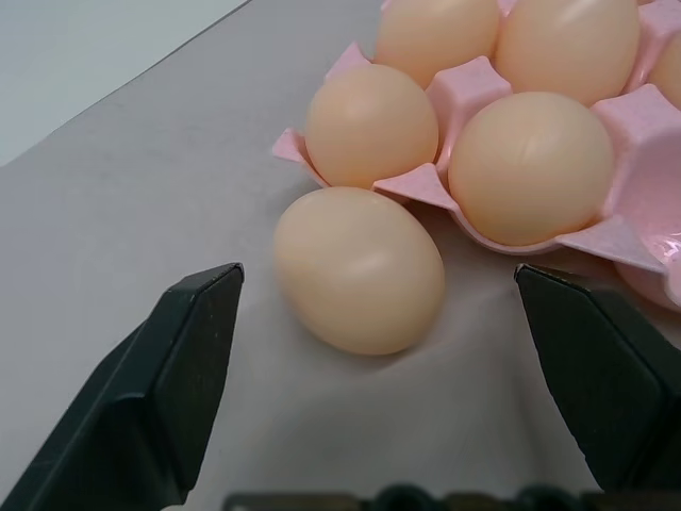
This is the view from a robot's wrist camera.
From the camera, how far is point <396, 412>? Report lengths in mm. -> around 101mm
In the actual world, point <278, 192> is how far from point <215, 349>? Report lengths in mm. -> around 77mm
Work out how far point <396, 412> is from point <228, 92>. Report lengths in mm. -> around 154mm
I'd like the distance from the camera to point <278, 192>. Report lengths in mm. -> around 147mm
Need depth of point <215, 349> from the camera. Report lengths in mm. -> around 82mm
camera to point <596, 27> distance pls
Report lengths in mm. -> around 108mm
